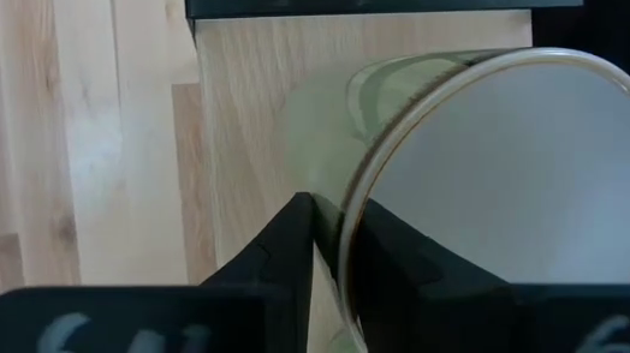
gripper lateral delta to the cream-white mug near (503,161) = right by 5.8 cm
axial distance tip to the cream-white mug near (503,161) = 1.8 cm
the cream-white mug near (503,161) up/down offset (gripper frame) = up by 0.7 cm
